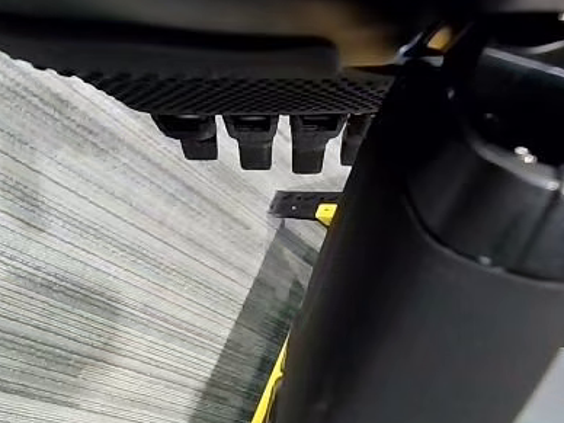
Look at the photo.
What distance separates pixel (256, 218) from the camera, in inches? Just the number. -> 29.9
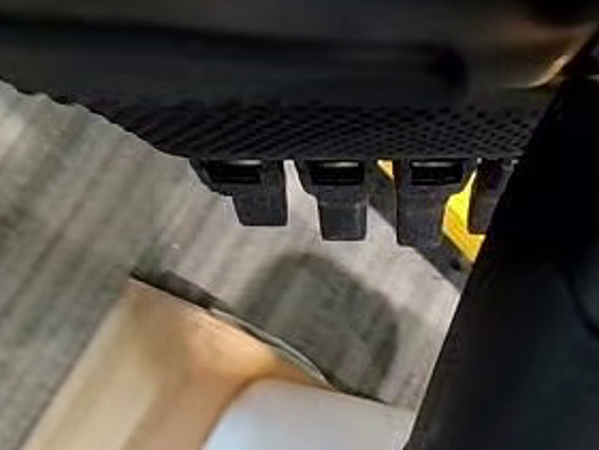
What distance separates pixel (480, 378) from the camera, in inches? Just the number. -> 3.0
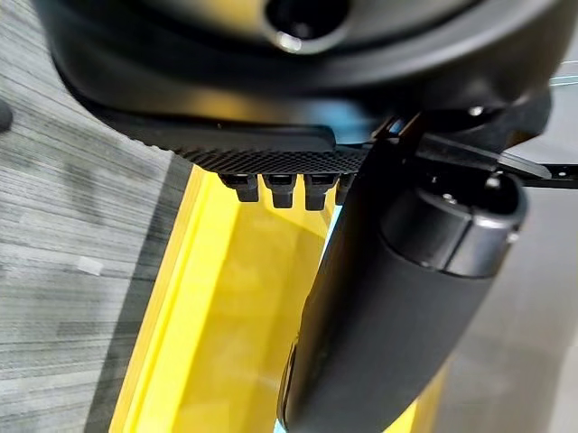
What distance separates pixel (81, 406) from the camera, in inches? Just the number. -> 22.3
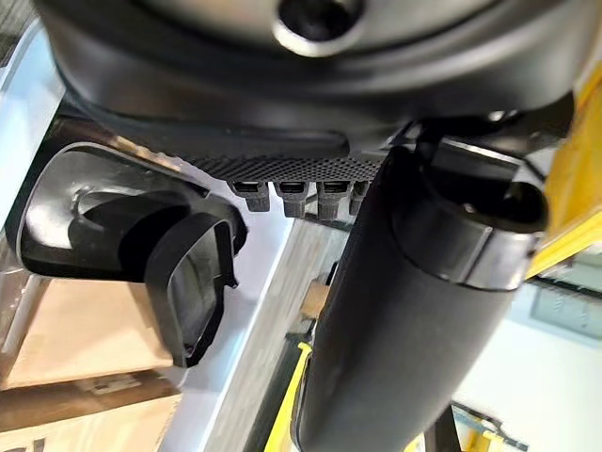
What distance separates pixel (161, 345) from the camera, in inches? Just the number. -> 18.6
